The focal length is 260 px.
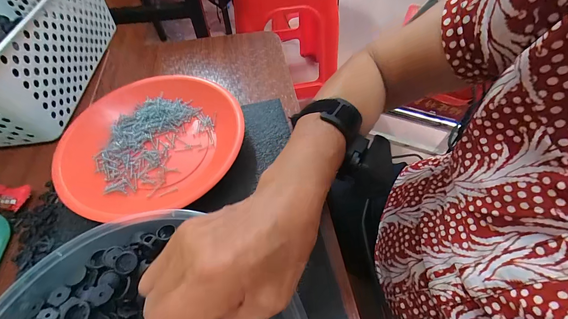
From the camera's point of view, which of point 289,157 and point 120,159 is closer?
point 289,157

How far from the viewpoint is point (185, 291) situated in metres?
0.12

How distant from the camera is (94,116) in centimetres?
29.9

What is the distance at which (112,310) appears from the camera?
0.19 m

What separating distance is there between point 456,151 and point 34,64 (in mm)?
447

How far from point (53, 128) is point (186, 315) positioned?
32.5 cm

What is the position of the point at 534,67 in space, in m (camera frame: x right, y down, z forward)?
(0.163, -0.060, 0.170)

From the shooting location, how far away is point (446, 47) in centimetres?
21.0

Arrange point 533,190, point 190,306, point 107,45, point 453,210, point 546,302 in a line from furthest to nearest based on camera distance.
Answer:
point 107,45 → point 453,210 → point 533,190 → point 546,302 → point 190,306

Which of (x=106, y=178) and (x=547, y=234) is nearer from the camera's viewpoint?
(x=547, y=234)

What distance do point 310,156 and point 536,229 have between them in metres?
0.17

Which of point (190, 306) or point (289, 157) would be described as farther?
point (289, 157)

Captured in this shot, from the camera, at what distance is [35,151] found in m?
0.32

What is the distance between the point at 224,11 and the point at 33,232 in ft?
3.64

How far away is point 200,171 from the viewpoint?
0.28 meters

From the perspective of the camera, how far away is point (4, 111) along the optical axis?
10.73 inches

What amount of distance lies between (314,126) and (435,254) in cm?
18.2

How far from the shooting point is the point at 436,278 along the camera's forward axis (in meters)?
0.25

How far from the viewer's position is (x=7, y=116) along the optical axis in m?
0.28

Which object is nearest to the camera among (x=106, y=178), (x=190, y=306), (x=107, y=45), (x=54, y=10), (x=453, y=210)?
(x=190, y=306)

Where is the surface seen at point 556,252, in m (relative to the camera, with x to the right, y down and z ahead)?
(0.183, 0.062, 0.175)

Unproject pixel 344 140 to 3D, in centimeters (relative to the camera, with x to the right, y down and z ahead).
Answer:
(5.0, -1.6, 21.6)

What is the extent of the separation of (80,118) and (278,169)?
24.6 centimetres
